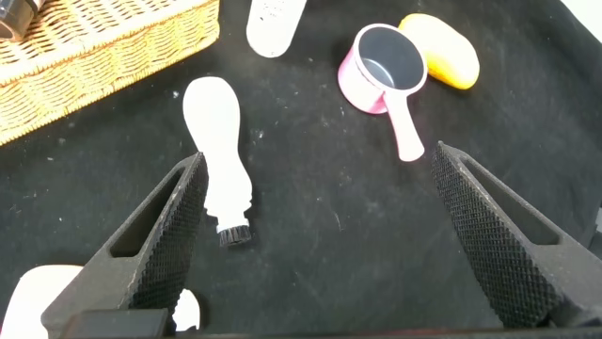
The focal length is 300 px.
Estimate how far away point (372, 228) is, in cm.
30.4
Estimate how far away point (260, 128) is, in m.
0.306
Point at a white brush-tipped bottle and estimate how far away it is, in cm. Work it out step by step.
Location: (212, 108)
Opposite edges: (203, 77), (242, 241)
Apparent size = √((242 − 203)² + (241 − 77)²) = 169 px
Physical size ≈ 14.7 cm
Depth = focal length × physical size ÷ apparent size = 300 × 14.7 ÷ 169 = 26.1 cm
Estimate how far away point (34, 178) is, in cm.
23.8
